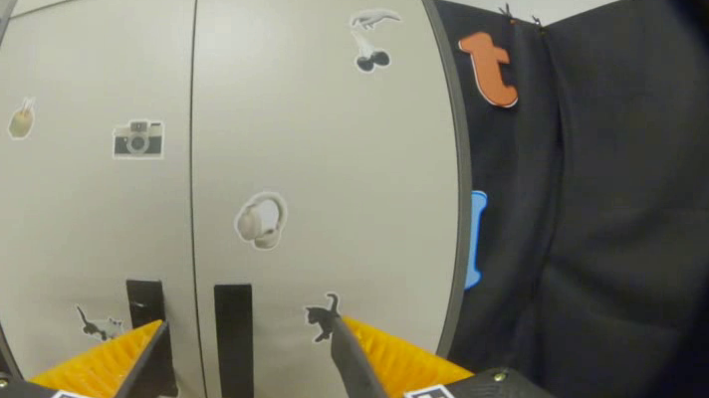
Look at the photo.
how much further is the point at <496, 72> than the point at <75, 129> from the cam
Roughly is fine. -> 64cm
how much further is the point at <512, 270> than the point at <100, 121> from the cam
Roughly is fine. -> 64cm
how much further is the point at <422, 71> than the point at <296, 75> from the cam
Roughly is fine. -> 4cm
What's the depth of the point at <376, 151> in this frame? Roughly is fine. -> 28cm
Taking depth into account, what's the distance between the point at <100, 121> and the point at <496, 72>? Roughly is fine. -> 98cm
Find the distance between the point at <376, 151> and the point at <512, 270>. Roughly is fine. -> 78cm
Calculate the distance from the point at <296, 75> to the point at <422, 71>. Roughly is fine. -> 13cm
